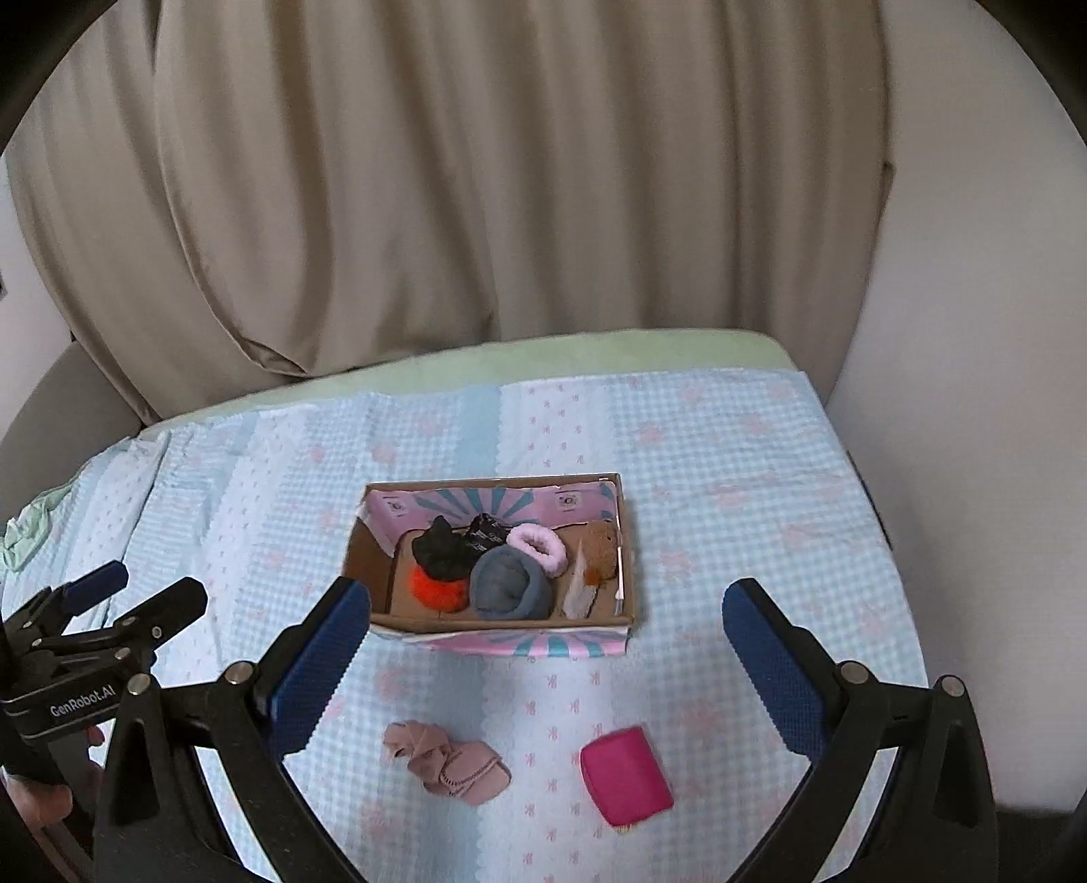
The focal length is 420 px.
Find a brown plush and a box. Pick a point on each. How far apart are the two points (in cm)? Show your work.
Brown plush: at (598, 541), depth ≈ 47.7 cm
Box: at (394, 513), depth ≈ 52.5 cm
Gap across the image ≈ 26.3 cm
Depth gap = 52.5 - 47.7 = 4.8 cm
Total distance = sqrt(gap across the image^2 + depth gap^2) = sqrt(26.3^2 + 4.8^2) = 26.7 cm
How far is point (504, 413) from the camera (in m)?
0.68
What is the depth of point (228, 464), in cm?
70.9
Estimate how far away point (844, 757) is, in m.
0.04
